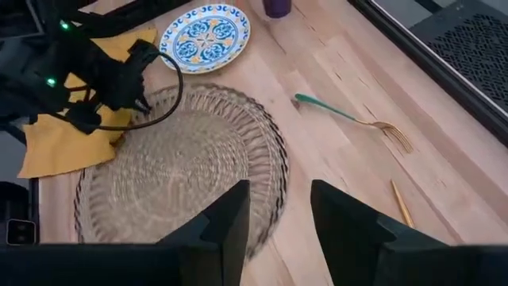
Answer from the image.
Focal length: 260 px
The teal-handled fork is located 0.366m from the end effector's fingertips.
